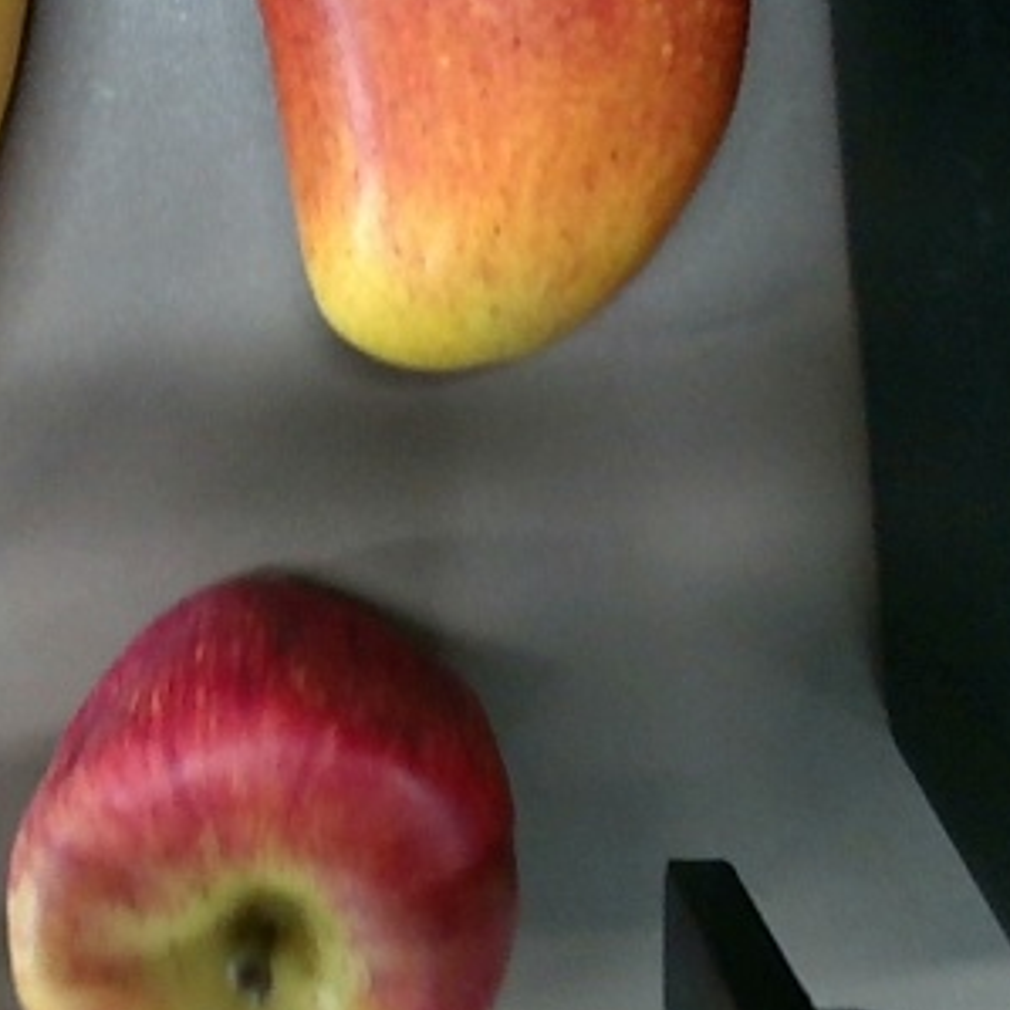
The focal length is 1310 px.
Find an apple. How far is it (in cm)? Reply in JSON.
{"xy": [265, 849], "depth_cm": 15.8}
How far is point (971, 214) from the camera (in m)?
0.15
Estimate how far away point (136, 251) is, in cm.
20.3
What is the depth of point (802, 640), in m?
0.21
